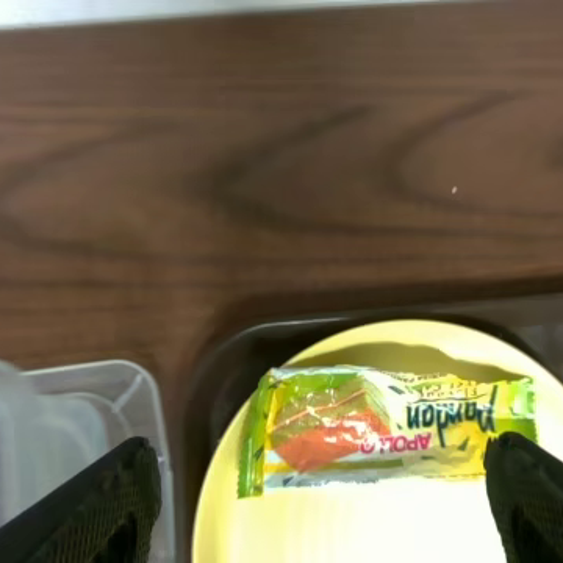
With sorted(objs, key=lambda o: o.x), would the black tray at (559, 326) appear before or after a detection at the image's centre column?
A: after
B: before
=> A
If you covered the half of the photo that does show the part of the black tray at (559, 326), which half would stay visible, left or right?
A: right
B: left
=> B
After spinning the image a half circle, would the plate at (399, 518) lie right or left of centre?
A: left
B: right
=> A
